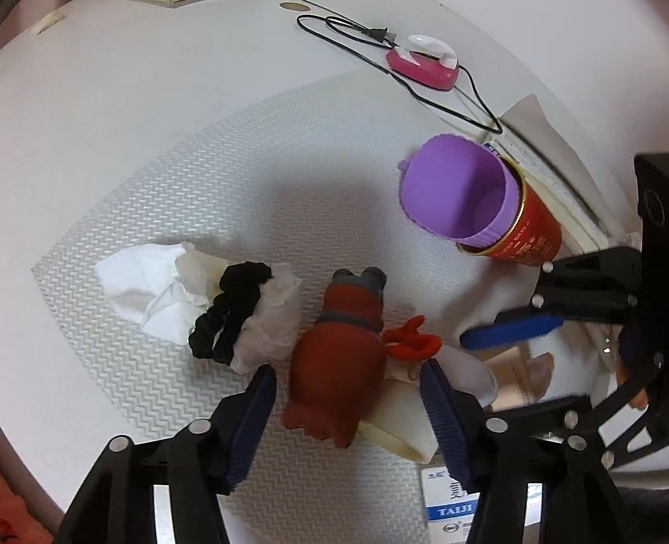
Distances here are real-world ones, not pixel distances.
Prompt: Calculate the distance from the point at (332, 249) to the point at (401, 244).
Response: 4.7cm

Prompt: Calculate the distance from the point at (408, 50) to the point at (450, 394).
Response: 36.9cm

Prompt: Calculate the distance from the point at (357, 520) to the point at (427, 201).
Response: 19.5cm

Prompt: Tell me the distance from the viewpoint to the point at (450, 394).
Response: 8.2cm

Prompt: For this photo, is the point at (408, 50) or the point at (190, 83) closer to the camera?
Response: the point at (190, 83)

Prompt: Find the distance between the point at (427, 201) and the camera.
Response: 17.9cm

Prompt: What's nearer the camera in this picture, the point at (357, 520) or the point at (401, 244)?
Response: the point at (357, 520)

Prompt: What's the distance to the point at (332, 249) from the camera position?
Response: 16.9cm

